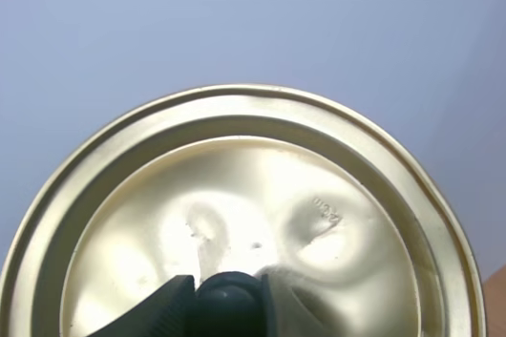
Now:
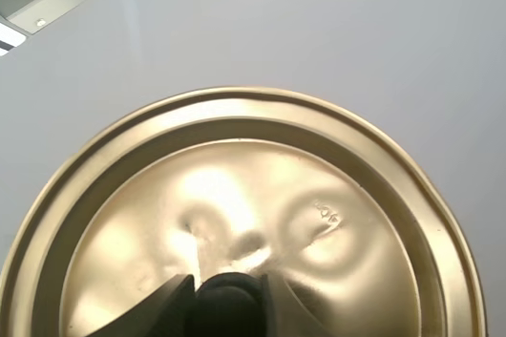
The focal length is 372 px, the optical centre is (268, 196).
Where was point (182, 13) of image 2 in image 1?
out of view
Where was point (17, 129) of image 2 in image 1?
out of view
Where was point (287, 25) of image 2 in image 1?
out of view
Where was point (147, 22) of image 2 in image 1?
out of view
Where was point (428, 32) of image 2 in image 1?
out of view
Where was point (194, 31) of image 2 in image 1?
out of view
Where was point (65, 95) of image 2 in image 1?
out of view
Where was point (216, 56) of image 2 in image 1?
out of view
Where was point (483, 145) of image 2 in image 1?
out of view
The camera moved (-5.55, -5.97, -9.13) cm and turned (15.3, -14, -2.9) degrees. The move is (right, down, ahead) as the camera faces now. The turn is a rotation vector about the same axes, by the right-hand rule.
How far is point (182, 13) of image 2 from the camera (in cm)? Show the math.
Match in image 1: out of view, so can't triangulate
Estimated depth ≈ 28.9 cm
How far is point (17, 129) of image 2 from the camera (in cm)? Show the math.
Match in image 1: out of view, so can't triangulate
Estimated depth ≈ 29.0 cm
